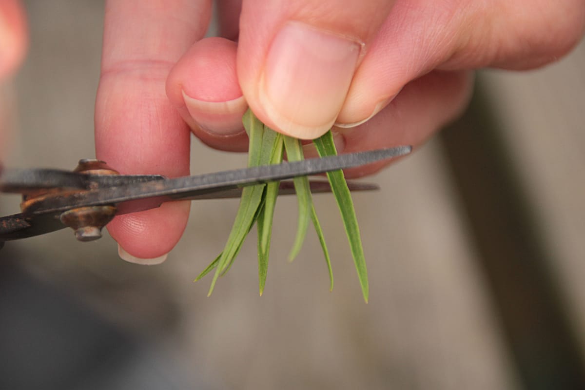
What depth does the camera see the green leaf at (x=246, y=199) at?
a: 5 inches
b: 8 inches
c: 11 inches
a
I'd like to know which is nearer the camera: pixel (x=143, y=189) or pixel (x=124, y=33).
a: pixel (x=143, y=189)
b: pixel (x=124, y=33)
a
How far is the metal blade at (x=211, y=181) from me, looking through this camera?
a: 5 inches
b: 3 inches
a
